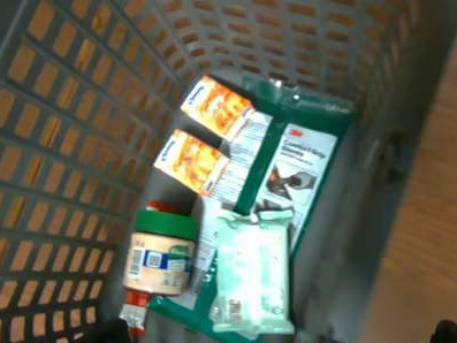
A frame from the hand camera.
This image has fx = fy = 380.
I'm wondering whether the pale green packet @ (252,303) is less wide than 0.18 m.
yep

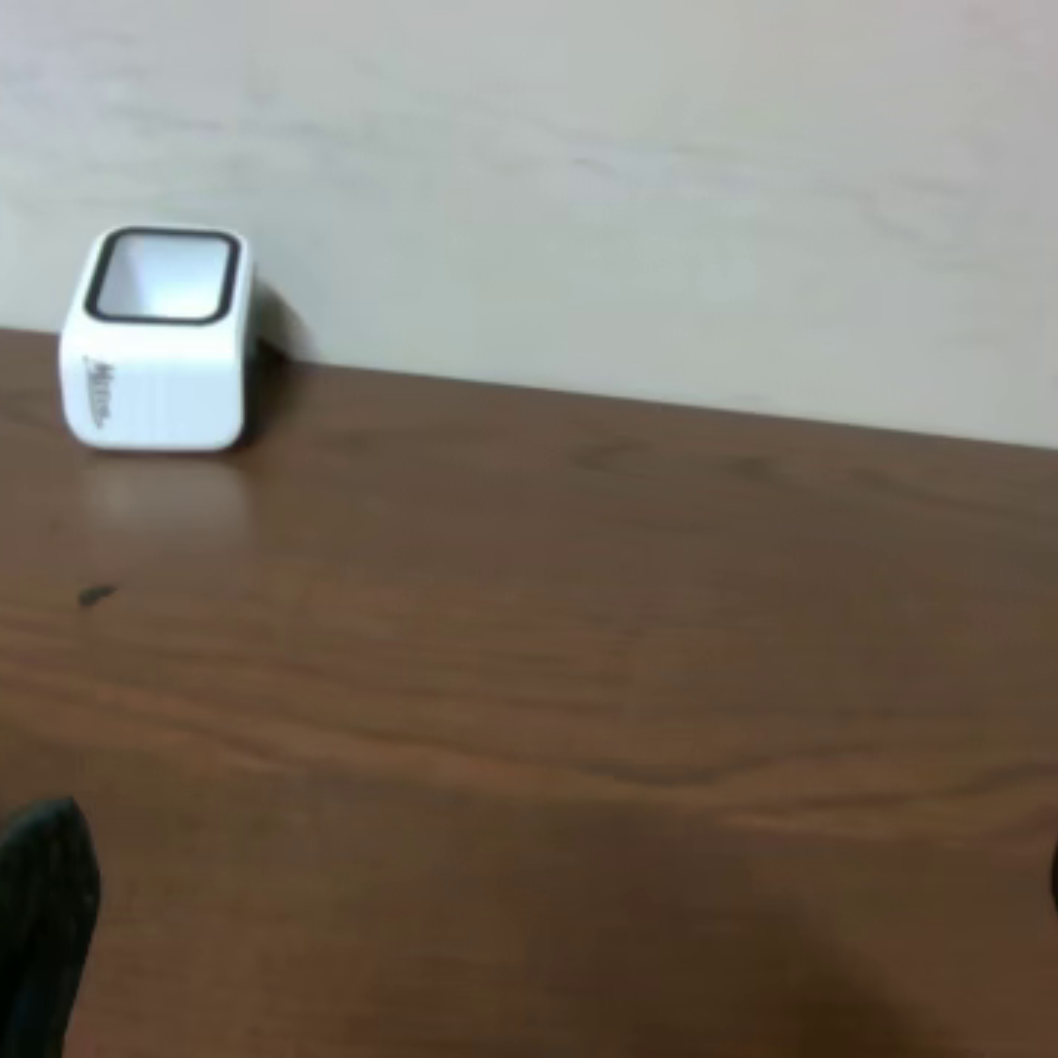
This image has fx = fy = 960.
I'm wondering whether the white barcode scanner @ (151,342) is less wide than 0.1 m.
yep

